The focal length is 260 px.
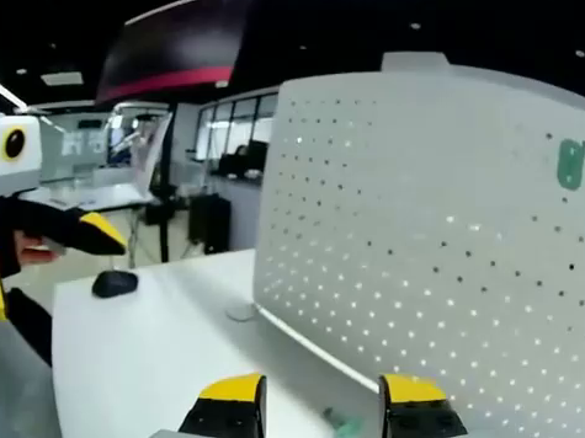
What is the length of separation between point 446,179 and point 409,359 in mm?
197

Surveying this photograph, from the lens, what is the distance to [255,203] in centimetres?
237.8

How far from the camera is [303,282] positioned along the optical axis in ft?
1.133

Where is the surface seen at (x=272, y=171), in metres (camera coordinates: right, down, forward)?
(-0.029, -0.070, 0.379)

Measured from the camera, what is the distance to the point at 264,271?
40.7 centimetres

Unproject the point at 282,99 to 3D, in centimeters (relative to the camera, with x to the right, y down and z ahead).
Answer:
(-1.8, -18.0, 36.1)

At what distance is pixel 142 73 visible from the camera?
2.021 feet

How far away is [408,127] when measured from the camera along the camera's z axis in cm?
23.3

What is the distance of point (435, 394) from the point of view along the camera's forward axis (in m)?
0.067

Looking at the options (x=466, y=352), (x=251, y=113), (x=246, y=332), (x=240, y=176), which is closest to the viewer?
(x=466, y=352)

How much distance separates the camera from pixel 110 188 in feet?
2.613

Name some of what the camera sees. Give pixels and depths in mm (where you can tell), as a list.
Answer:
- loose hook (340, 422)
- black mouse (115, 282): 386 mm

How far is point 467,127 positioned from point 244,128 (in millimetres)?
5194

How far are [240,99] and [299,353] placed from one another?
5.569m

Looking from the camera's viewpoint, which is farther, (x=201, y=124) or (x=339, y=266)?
(x=201, y=124)

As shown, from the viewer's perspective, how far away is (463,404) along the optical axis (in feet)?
0.600

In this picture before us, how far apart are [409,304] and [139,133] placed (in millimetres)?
4707

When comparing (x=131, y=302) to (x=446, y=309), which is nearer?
(x=446, y=309)
